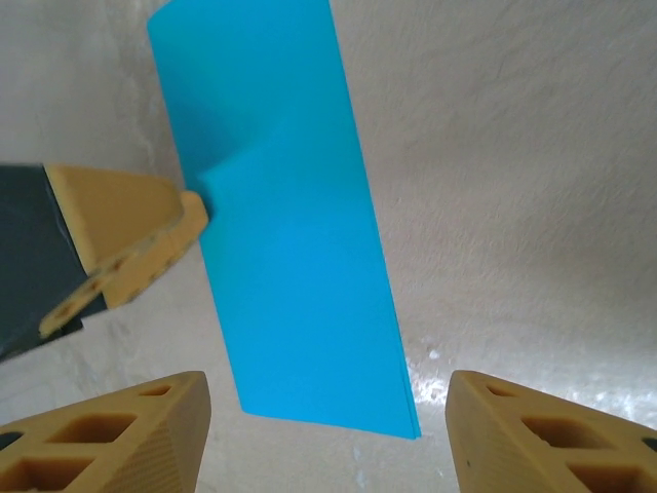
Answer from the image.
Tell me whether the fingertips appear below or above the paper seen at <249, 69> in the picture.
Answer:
Below
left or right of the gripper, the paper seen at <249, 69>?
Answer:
Left
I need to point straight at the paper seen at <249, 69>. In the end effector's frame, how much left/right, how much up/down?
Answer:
33 mm left; 62 mm up
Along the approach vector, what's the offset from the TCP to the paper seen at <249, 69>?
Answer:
111 mm
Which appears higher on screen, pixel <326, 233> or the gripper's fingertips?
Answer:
Pixel <326, 233>
